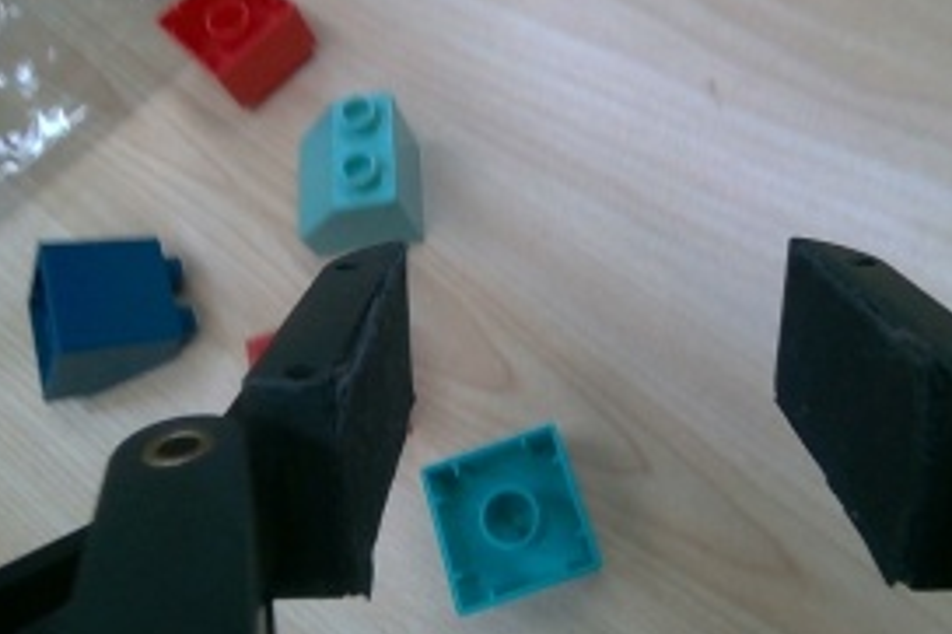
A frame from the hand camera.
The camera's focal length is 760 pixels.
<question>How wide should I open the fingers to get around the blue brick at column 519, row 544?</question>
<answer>3.2 cm</answer>
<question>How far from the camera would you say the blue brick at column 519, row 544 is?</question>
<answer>16.4 cm</answer>
